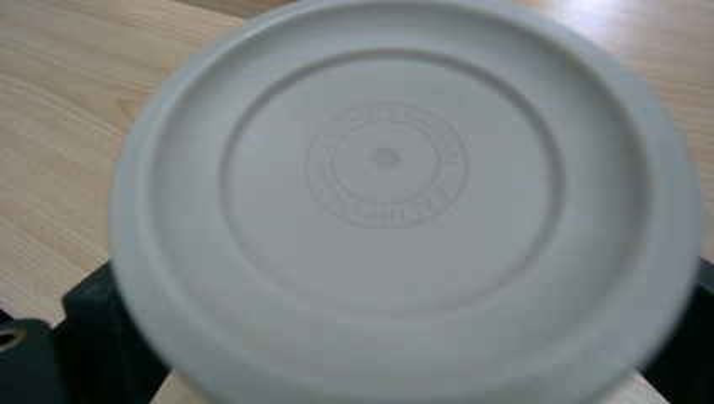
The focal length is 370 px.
1. How far from the camera would you say the surface at column 100, row 362 is?
[A] 6.3cm [B] 3.1cm
A
2. Where along the depth axis is the surface at column 650, row 21, counting from the camera?
[A] 39.0cm [B] 20.6cm
B
3. Find the distance between the surface at column 71, row 34 and the camera.
[A] 5.6cm [B] 11.5cm [C] 23.6cm
C
